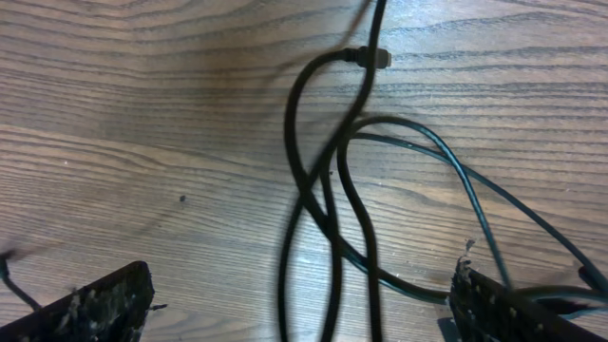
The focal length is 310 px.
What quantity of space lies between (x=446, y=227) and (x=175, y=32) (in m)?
0.23

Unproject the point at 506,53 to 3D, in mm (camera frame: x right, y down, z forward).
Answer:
(123, -72, 187)

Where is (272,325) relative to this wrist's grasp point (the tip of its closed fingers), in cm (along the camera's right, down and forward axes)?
(-3.0, 10.9, 19.1)

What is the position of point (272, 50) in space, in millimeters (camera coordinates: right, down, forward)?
(-21, -75, 192)

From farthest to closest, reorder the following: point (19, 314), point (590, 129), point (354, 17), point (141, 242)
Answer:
point (19, 314)
point (141, 242)
point (590, 129)
point (354, 17)

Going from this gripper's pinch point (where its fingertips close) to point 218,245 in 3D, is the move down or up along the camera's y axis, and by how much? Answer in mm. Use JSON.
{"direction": "down", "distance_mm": 27}

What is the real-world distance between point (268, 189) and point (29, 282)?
243mm

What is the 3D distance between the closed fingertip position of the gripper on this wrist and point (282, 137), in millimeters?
132

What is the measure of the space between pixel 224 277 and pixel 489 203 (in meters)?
0.22

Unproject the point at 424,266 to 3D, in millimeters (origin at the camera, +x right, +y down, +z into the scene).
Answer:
(98, 78, 253)

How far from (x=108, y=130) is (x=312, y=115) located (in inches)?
5.66

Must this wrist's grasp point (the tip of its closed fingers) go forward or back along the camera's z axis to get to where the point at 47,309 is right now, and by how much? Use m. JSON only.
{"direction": "back", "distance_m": 0.033}

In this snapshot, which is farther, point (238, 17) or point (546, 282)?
point (546, 282)

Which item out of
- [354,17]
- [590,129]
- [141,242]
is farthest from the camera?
[141,242]

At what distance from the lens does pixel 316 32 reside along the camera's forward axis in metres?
0.19

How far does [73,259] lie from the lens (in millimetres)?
264

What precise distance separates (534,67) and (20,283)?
44.2 cm

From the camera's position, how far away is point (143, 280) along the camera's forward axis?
9.1cm

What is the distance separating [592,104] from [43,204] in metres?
0.40

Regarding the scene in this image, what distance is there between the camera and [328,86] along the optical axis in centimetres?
19.9

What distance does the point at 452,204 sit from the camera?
229mm

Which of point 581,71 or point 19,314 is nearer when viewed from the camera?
point 581,71

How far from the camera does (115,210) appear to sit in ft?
0.80

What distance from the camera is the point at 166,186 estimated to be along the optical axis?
23.2 cm

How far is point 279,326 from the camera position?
0.940 ft

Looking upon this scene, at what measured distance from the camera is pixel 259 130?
0.21 metres

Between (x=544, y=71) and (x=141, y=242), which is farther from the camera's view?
(x=141, y=242)
